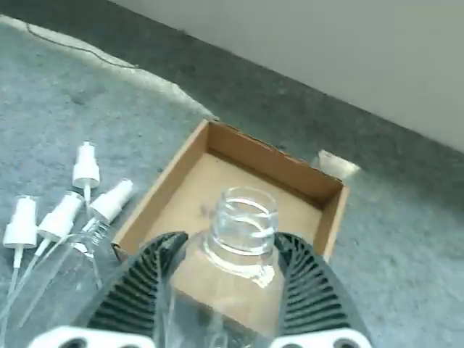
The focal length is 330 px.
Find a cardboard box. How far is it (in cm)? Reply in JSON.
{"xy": [218, 159], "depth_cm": 34.8}
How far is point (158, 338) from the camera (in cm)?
8.1
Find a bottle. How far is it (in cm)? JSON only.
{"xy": [225, 290], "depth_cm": 10.0}
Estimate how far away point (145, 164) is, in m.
0.331
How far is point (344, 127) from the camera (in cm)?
40.6
